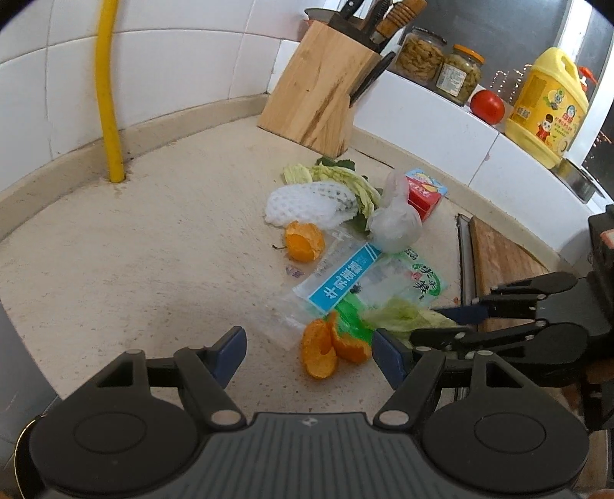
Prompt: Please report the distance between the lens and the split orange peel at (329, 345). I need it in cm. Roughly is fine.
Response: About 19 cm from the camera.

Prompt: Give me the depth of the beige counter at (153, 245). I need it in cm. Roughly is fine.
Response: Approximately 22 cm.

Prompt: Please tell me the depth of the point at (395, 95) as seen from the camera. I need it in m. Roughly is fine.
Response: That's 0.43 m.

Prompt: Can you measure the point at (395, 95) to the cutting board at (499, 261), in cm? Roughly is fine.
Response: Just about 34 cm.

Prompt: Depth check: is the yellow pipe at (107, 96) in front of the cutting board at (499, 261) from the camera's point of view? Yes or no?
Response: Yes.

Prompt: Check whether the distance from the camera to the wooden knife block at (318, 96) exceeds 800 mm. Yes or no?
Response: No.

